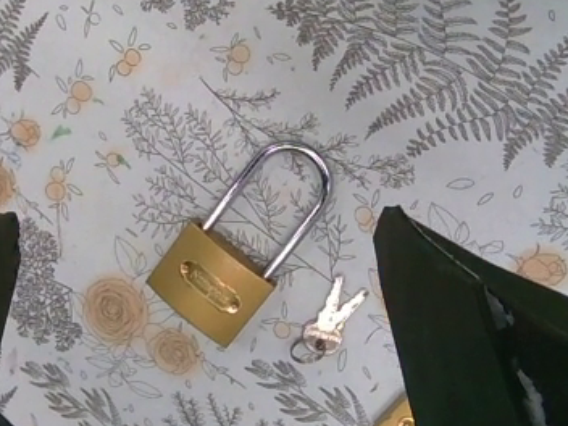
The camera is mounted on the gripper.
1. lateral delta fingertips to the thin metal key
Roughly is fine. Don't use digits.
right: six centimetres
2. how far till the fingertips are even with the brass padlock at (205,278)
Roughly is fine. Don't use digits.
eight centimetres
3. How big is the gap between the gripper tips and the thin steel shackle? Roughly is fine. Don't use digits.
eighteen centimetres
